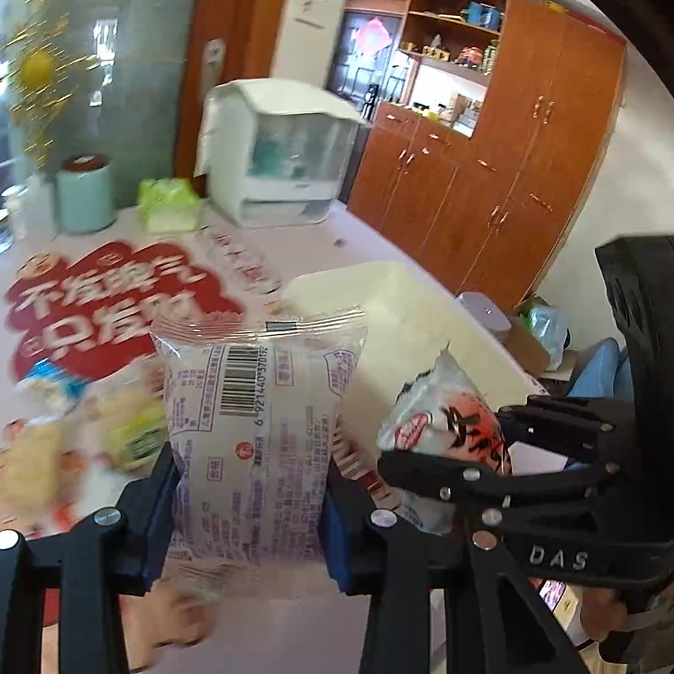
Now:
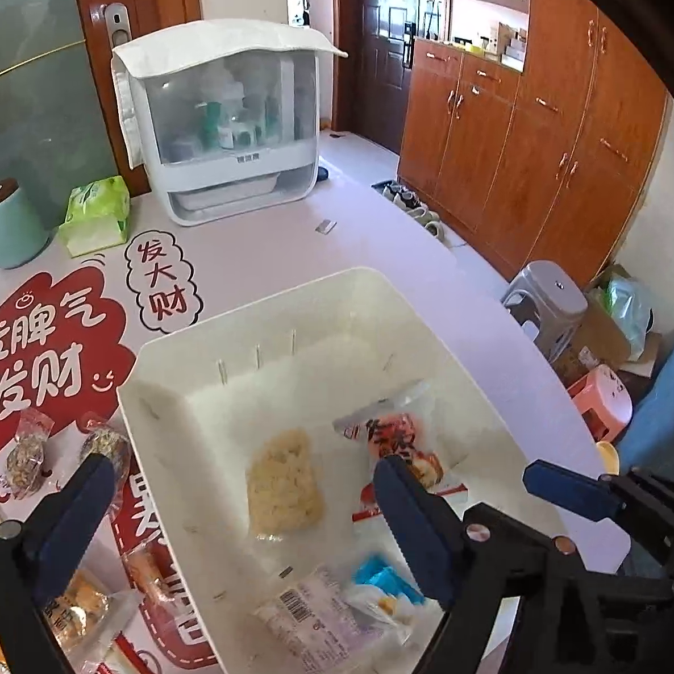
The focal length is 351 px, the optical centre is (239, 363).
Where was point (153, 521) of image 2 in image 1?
hidden
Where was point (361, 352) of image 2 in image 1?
[385, 314]
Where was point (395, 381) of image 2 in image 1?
[408, 330]
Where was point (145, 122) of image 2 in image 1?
[240, 142]
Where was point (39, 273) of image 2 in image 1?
[116, 241]
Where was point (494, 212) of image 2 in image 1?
[430, 254]
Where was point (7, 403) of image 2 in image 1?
[121, 330]
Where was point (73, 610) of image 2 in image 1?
hidden
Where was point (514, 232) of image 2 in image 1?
[447, 270]
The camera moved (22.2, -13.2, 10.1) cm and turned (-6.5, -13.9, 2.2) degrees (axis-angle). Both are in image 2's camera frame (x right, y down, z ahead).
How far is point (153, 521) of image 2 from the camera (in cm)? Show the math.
Same point in image 1: hidden, so can't triangulate
Depth by eye ≈ 26.2 cm
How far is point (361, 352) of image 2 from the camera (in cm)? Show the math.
Same point in image 1: (385, 314)
Lens distortion: too large to triangulate
Depth by eye ≈ 33.6 cm
